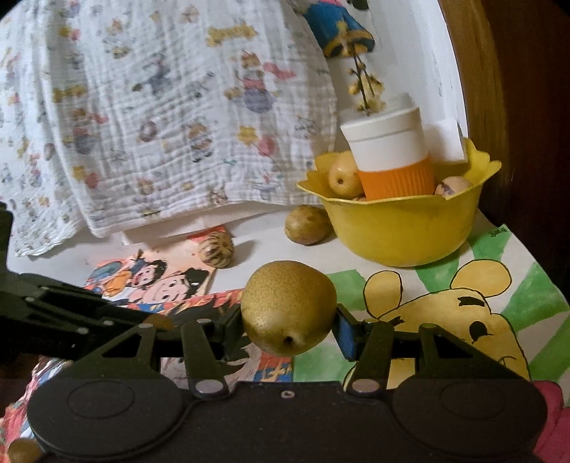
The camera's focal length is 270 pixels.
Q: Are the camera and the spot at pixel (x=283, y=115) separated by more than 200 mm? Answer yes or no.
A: Yes
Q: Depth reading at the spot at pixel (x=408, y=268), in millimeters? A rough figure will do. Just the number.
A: 262
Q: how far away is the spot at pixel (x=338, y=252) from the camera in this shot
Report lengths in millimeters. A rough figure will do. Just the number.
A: 328
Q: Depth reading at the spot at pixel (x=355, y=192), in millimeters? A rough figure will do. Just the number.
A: 297
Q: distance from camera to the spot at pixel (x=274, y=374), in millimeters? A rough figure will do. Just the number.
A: 197
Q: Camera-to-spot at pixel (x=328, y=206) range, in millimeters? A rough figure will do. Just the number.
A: 253
